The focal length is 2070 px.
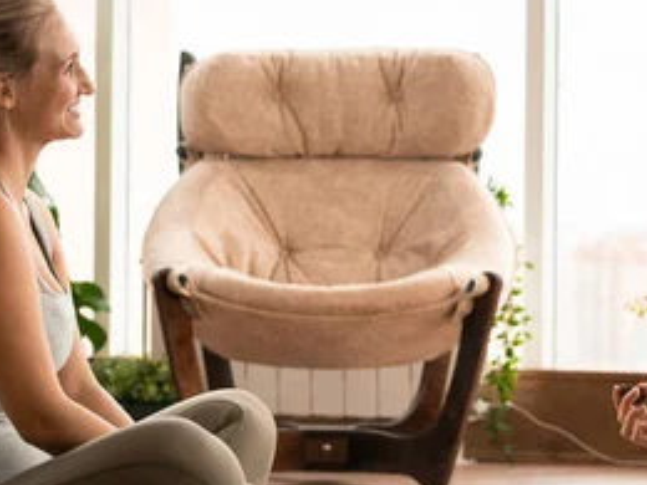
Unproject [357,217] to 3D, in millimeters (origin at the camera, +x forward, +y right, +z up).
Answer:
(5570, 90, 67)

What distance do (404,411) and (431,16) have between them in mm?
1397

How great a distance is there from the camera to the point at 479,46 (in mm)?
6233

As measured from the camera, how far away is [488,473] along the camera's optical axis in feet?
17.9

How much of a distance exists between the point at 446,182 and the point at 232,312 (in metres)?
0.89

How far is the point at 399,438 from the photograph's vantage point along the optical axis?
16.7 feet

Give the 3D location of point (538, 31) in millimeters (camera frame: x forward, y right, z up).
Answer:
(6122, 639, 628)

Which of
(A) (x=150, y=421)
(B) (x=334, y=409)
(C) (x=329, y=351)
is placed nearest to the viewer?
(A) (x=150, y=421)

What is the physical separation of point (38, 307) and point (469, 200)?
2664 mm

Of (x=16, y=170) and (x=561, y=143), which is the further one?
(x=561, y=143)

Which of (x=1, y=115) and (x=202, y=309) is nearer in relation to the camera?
(x=1, y=115)

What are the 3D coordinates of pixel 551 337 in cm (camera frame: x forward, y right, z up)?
(615, 68, -28)

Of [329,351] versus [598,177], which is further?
[598,177]

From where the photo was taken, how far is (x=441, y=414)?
508 centimetres

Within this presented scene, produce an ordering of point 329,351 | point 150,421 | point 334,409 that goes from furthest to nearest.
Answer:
point 334,409
point 329,351
point 150,421

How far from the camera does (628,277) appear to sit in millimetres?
6124

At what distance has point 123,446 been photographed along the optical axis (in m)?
2.84

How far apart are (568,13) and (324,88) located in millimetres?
982

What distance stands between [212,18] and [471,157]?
1.21 m

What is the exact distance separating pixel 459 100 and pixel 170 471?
2786 mm

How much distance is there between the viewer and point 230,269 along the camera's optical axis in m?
5.21

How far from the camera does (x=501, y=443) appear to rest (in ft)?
19.0

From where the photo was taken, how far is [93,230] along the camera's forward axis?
641 cm
